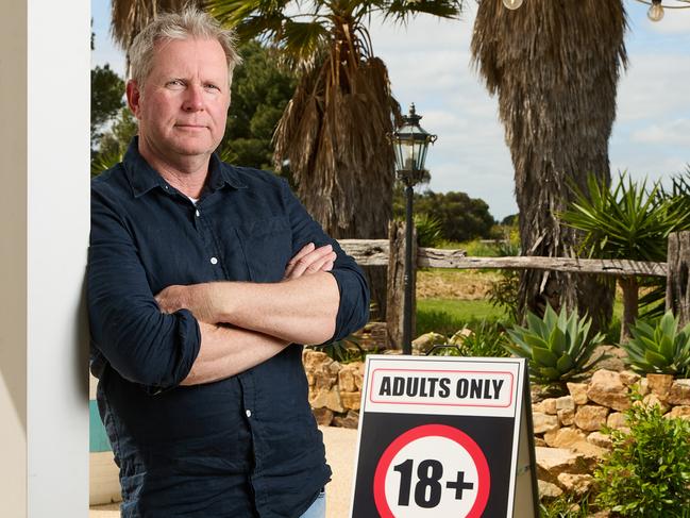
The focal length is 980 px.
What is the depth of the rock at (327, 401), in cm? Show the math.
Edge pixels: (310, 399), (341, 399)
Real span ~ 27.8 cm
Span in the image = 341 - 310 = 31 px
Distance = focal length * real span / span in the image = 980 * 27.8 / 31 = 878.8 cm
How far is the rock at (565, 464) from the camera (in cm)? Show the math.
Edge pixels: (536, 458), (594, 464)
Real span ~ 34.7 cm
Span in the image = sqrt((594 - 536)**2 + (464 - 458)**2) = 58 px
Distance = focal length * real span / span in the image = 980 * 34.7 / 58 = 586.3 cm
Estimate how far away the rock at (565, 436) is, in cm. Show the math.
Edge pixels: (544, 437), (586, 437)
Real span ~ 29.6 cm
Span in the image = 586 - 544 = 42 px
Distance = focal length * real span / span in the image = 980 * 29.6 / 42 = 690.7 cm
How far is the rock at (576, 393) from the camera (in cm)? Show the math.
Edge pixels: (578, 382), (578, 405)
Real span ~ 15.7 cm
Span in the image = 405 - 382 = 23 px
Distance = focal length * real span / span in the image = 980 * 15.7 / 23 = 669.0 cm
